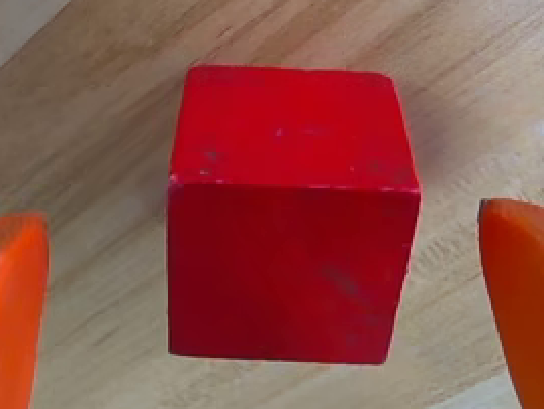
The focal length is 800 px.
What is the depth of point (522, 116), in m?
0.16
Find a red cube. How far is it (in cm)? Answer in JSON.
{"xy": [294, 183], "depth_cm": 12.4}
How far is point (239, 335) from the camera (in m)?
0.14
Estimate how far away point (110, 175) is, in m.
0.17
